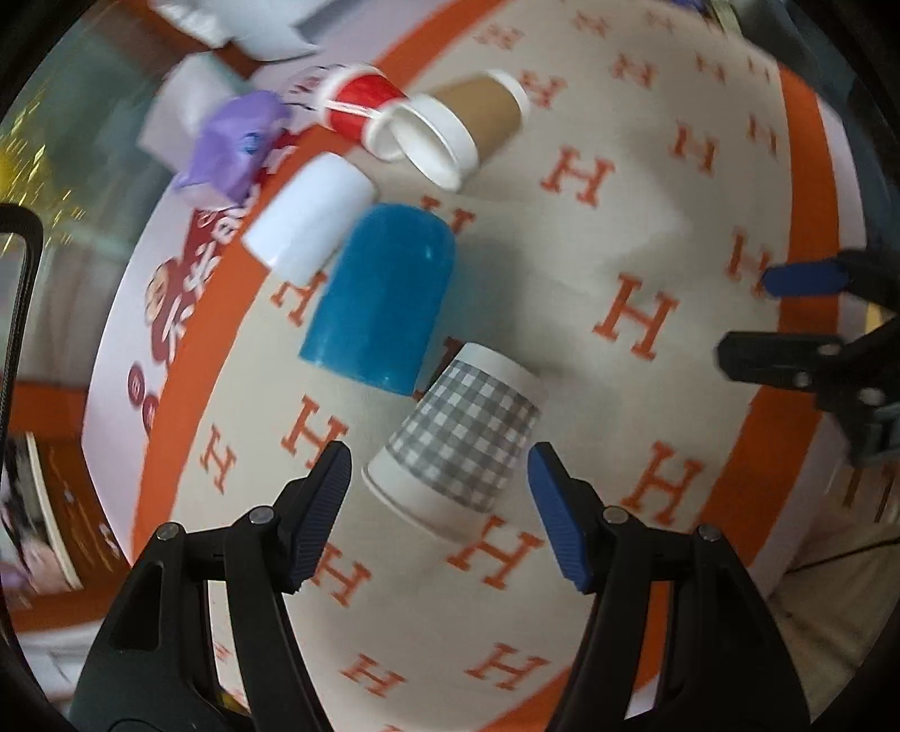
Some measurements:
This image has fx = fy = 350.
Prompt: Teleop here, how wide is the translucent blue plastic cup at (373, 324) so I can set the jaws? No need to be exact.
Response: around 7 centimeters

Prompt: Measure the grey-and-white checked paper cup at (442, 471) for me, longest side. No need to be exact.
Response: around 9 centimeters

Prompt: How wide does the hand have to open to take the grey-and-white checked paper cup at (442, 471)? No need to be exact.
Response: around 6 centimeters

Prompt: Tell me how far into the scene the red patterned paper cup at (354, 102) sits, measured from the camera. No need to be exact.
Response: around 21 centimeters

